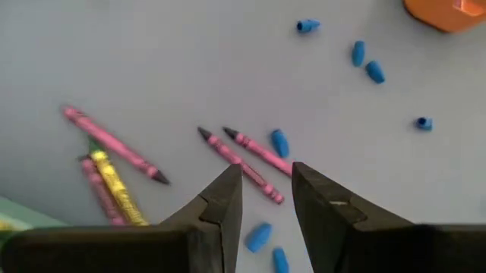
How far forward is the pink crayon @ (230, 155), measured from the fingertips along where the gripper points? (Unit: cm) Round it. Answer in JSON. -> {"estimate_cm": 9}
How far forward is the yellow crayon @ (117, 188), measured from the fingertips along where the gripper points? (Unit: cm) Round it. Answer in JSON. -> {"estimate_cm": 6}
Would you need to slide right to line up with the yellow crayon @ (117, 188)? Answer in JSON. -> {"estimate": false}
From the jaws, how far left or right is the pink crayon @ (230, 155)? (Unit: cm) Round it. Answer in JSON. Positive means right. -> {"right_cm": -2}
